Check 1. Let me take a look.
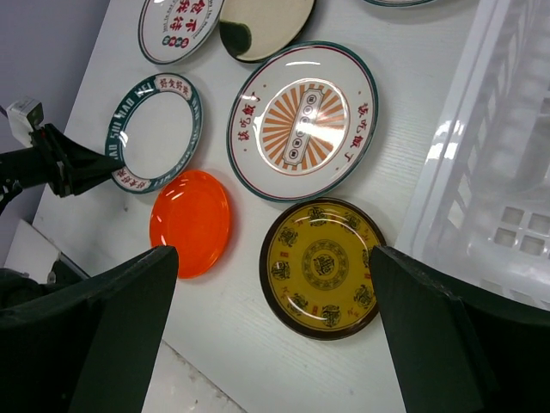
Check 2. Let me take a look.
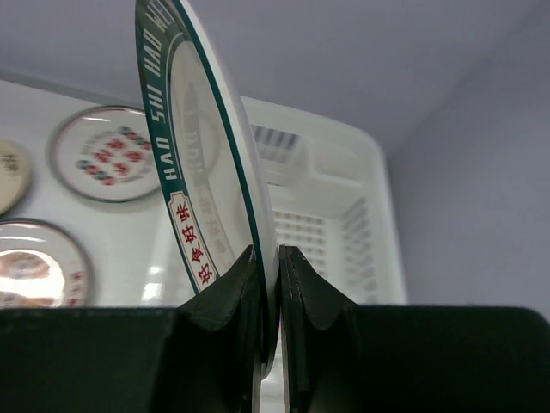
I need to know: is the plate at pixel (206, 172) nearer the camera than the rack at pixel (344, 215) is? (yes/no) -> Yes.
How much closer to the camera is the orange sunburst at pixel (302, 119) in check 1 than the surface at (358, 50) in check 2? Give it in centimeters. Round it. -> 12
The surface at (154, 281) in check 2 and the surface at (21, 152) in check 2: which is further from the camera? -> surface at (21, 152) in check 2
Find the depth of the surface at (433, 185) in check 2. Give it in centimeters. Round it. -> 60
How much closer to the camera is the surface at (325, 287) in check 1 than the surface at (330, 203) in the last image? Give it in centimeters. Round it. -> 22
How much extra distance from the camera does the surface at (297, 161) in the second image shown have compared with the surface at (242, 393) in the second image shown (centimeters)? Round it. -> 54
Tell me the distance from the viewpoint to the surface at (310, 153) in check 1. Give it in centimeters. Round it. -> 40
